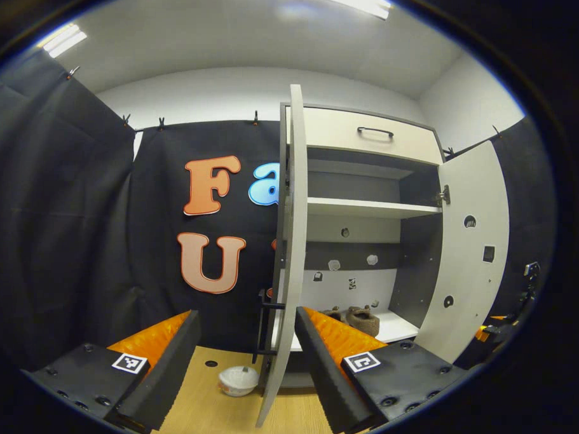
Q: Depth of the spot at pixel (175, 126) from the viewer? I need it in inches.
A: I'd say 37.2 in.
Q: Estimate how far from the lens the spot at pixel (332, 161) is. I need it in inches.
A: About 24.7 in from the camera.
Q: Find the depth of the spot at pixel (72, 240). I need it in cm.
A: The spot at pixel (72, 240) sits about 42.7 cm away.
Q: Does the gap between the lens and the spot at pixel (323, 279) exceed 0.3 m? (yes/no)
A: yes
